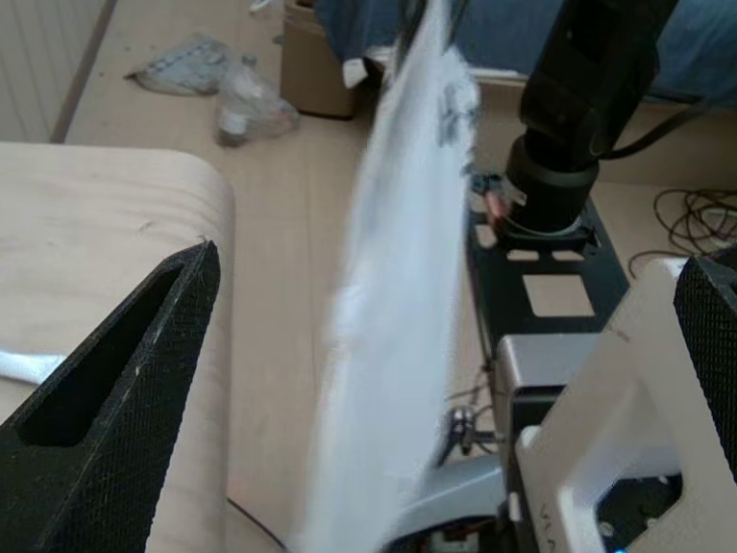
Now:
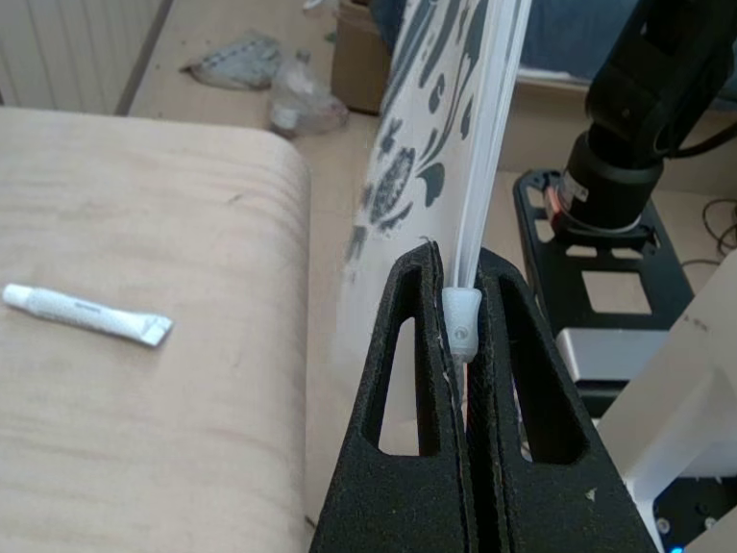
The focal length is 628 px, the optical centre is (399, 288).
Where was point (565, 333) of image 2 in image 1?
[506, 340]
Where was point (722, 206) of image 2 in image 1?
[672, 196]
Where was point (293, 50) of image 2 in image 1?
[239, 54]
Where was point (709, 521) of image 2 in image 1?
[651, 521]
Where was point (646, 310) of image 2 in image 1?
[588, 312]
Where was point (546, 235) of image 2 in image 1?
[487, 240]
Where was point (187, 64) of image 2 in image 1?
[132, 71]
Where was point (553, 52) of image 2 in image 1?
[496, 51]
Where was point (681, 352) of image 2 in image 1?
[607, 361]
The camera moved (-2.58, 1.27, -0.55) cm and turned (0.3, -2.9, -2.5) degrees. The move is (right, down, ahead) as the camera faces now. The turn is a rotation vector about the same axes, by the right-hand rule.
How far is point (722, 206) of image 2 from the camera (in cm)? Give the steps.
In image 1: (672, 196)
Lens distortion: small
With the camera's turn undone = (672, 196) rotated by (-0.3, 2.9, 2.5) degrees = (714, 210)
Shift in x = 714 - 722 = -8 px, too small to triangulate
Depth by eye ≈ 171.4 cm
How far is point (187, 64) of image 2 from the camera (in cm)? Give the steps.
In image 1: (132, 71)
Lens distortion: small
With the camera's turn undone = (132, 71) rotated by (-0.3, 2.9, 2.5) degrees = (179, 68)
Shift in x = 179 - 187 = -8 px, too small to triangulate
Depth by eye ≈ 171.0 cm
